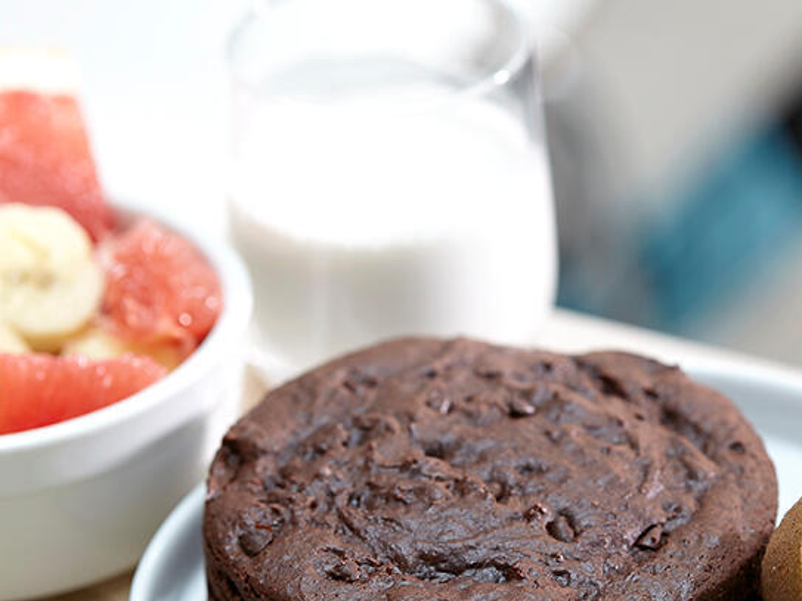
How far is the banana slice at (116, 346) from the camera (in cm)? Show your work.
Endpoints: (69, 341), (188, 357)
Physical size ~ 2.8 cm
Size in the image = sqrt((188 - 69)**2 + (357 - 341)**2) = 120 px
Focal length ~ 2700 px
Depth = focal length * physical size / size in the image = 2700 * 2.8 / 120 = 63.0 cm
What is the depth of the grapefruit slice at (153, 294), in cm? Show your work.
Endpoints: (148, 218), (148, 354)
Physical size ~ 3.2 cm
Size in the image = 354 - 218 = 136 px
Depth = focal length * physical size / size in the image = 2700 * 3.2 / 136 = 63.5 cm
